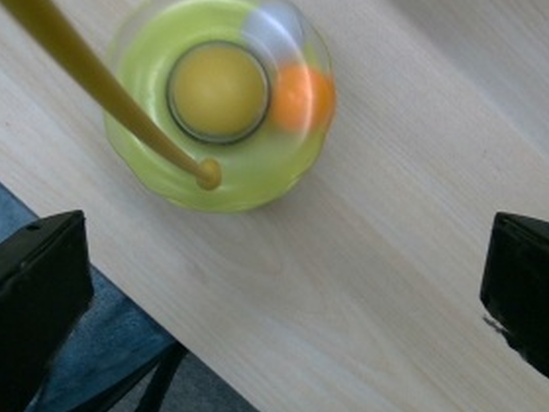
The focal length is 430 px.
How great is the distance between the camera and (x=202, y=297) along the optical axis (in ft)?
0.701

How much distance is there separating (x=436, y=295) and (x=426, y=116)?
0.089 m

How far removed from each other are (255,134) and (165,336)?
15.8 centimetres

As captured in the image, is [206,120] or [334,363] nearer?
[206,120]

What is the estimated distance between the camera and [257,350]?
0.715ft

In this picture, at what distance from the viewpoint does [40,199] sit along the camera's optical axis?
0.205 meters

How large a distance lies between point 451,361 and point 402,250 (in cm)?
6.4

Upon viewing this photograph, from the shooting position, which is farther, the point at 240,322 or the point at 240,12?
the point at 240,322

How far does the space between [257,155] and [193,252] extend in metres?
0.077

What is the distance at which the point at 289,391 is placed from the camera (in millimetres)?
221

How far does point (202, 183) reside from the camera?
15.7 centimetres

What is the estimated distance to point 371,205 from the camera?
0.214 m

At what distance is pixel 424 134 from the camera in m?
0.211

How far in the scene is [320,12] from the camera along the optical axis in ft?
0.668

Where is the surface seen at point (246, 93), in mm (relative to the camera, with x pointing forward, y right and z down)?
(148, -10, -39)

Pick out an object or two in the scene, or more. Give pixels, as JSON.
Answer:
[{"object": "thin yellow rod", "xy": [89, 61]}]

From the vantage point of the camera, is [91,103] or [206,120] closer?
[206,120]

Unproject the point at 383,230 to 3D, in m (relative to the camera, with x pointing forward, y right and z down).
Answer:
(0.215, 0.053, 0.012)
